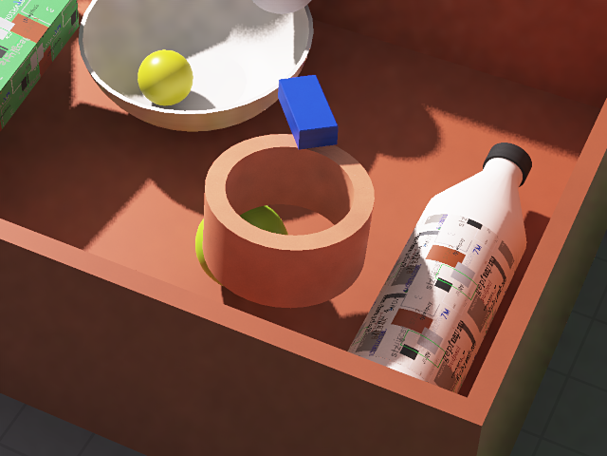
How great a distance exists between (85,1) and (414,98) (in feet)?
0.904

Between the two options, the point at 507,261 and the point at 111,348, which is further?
the point at 507,261

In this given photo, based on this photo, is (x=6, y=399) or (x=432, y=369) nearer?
(x=432, y=369)

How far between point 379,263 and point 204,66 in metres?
0.223

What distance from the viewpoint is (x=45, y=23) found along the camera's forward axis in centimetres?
92.3

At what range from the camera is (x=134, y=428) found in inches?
31.14

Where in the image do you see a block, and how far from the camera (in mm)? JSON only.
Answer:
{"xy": [307, 112], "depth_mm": 823}

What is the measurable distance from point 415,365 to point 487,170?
0.572ft

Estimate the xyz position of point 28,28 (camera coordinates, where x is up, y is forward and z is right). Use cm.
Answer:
(13.5, 91.9, -18.6)

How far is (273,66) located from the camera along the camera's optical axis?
39.33 inches

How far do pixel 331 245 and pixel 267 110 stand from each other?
24.5 cm

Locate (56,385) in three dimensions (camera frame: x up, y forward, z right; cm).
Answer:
(-9.2, 79.5, -14.5)

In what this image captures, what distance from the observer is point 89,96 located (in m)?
0.999

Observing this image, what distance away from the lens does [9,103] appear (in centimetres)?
91.5

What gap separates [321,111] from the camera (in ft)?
2.704

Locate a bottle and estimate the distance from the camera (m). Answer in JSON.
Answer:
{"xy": [450, 275], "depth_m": 0.804}

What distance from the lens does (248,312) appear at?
2.864 ft

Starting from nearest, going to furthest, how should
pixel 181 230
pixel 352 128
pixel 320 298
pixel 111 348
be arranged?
pixel 111 348 → pixel 320 298 → pixel 181 230 → pixel 352 128

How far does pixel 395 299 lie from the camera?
0.798m
